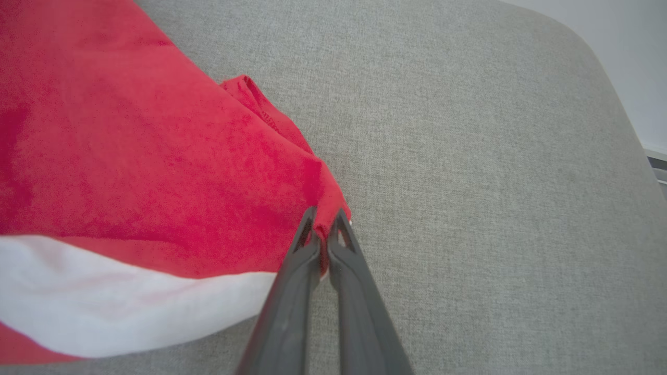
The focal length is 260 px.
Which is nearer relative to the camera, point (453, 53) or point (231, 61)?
point (231, 61)

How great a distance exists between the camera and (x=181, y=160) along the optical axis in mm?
128

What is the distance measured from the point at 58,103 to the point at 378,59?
0.19 m

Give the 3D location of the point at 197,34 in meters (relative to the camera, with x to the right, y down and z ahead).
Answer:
(-0.089, -0.100, 0.166)

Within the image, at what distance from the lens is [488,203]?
149 millimetres

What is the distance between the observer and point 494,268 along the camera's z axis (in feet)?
0.44

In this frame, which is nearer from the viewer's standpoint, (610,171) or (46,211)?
(46,211)

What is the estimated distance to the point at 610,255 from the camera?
0.15 m

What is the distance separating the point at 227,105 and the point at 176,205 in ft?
0.19

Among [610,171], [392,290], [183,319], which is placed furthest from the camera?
[610,171]

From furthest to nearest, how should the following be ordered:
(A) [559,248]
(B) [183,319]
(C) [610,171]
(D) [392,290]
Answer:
(C) [610,171]
(A) [559,248]
(D) [392,290]
(B) [183,319]

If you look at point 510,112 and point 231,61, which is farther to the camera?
point 510,112

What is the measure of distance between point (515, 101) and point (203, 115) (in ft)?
0.71

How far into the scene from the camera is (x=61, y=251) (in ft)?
0.34

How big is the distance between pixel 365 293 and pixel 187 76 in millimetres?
152

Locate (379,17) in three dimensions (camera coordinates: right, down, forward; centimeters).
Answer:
(3.8, -13.7, 20.5)

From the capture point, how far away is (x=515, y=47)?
0.731ft

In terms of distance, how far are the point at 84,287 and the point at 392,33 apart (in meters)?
0.24

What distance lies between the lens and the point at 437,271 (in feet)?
0.43

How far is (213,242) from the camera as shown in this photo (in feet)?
0.39

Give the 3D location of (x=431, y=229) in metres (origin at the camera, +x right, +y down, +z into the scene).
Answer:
(0.053, 0.023, 0.137)

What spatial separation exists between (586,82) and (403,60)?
0.19 metres

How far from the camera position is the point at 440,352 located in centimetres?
11.8
